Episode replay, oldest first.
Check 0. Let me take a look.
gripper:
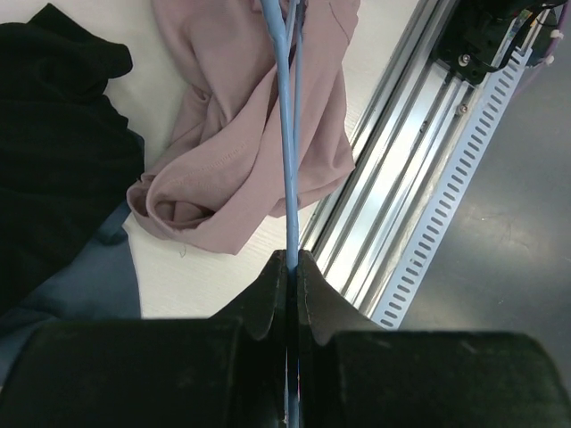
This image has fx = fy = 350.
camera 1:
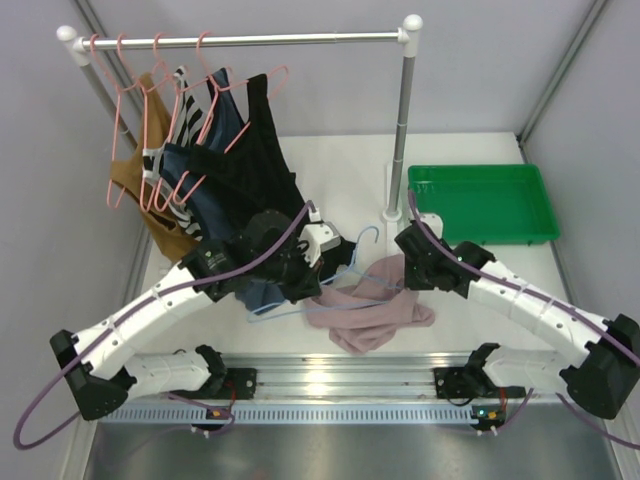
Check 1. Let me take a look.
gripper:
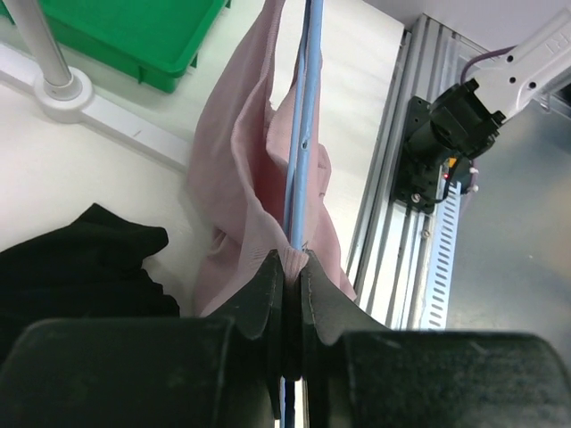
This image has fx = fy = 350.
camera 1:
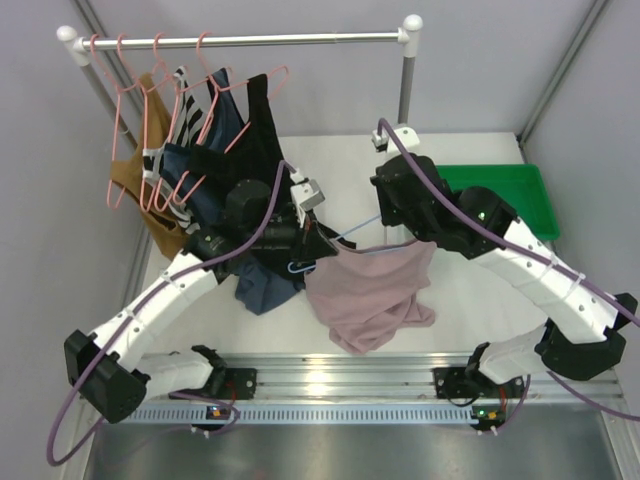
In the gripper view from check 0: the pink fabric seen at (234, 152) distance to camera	28.4 cm.
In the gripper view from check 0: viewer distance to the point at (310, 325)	7.4 cm.
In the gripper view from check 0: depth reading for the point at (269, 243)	36.6 cm.
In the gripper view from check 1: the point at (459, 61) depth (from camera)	65.4 cm.
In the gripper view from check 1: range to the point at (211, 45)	48.4 cm.
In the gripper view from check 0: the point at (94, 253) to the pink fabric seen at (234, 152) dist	15.2 cm.
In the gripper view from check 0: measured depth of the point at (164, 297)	34.4 cm.
